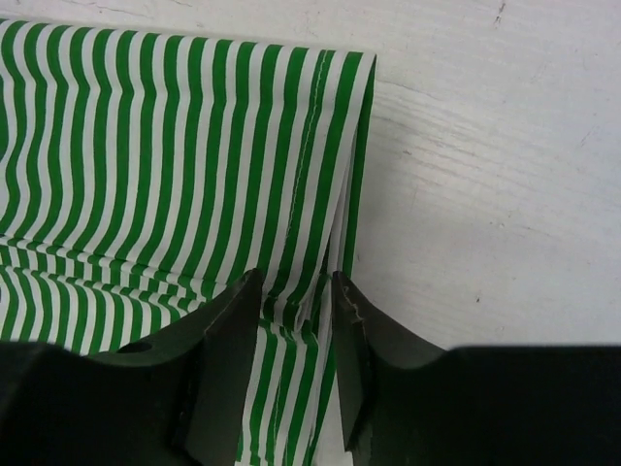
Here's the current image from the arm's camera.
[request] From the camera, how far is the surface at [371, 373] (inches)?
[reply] 2.5 inches
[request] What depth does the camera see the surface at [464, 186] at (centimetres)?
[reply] 15.2 centimetres
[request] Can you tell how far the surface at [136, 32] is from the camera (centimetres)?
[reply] 15.0 centimetres
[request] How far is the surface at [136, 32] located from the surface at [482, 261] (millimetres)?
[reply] 169 millimetres
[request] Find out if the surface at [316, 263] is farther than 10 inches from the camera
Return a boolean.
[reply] false
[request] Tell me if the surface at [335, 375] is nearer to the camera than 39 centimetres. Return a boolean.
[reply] true
